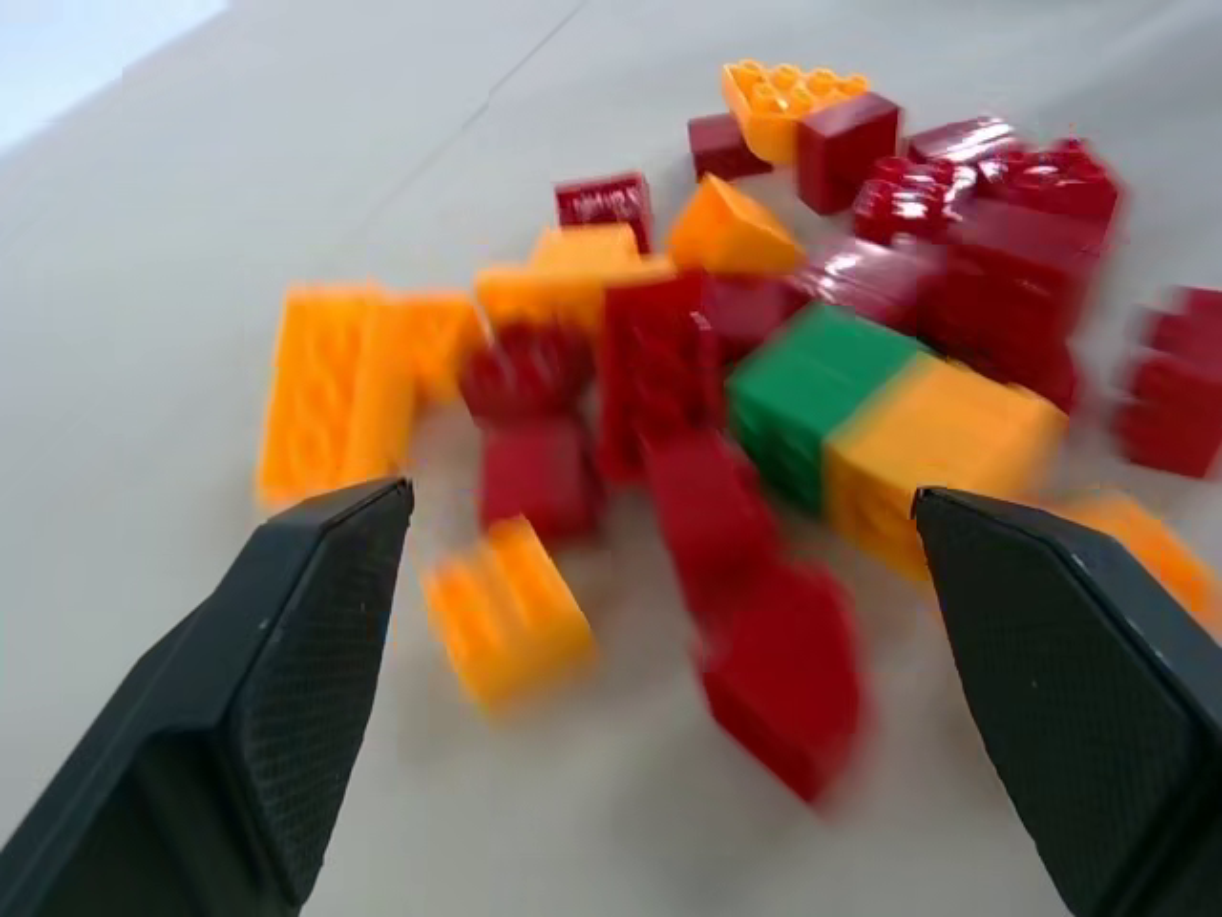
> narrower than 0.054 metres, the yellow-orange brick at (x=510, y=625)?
yep
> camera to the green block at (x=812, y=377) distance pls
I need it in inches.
6.7 inches
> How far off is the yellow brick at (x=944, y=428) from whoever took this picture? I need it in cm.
15.3 centimetres
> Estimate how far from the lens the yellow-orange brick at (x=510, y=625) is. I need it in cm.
15.6 centimetres
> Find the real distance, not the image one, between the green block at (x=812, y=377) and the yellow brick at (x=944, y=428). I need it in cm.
3.1 centimetres
